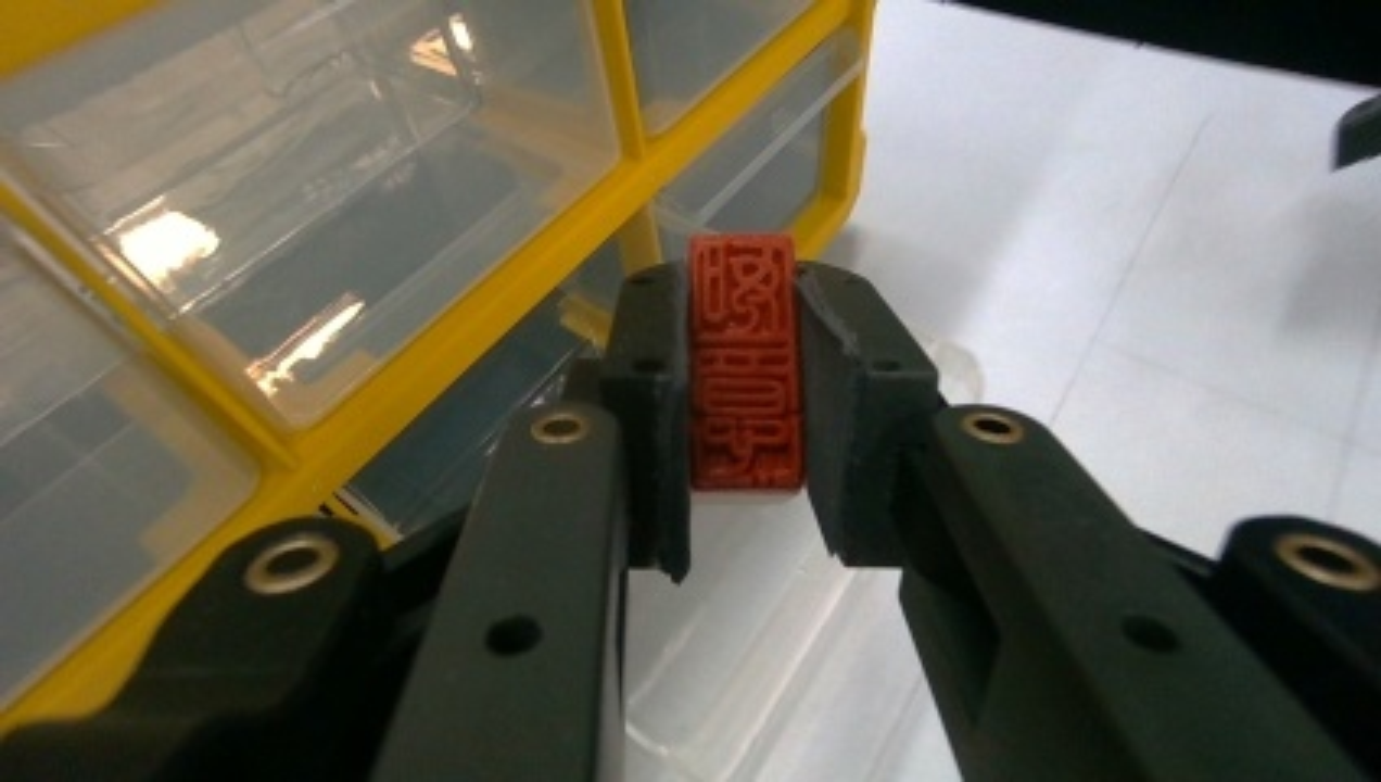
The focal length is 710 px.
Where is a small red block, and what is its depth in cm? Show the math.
Location: (744, 360)
Endpoints: (743, 237), (748, 491)
Apparent size = sqrt((748 - 743)^2 + (491 - 237)^2) = 254 px
Real size ≈ 4.1 cm
Distance from the camera = focal length * real size / apparent size = 710 * 4.1 / 254 = 11.5 cm
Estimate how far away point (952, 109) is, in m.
0.400
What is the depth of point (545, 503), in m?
0.067
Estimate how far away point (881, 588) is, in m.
0.242
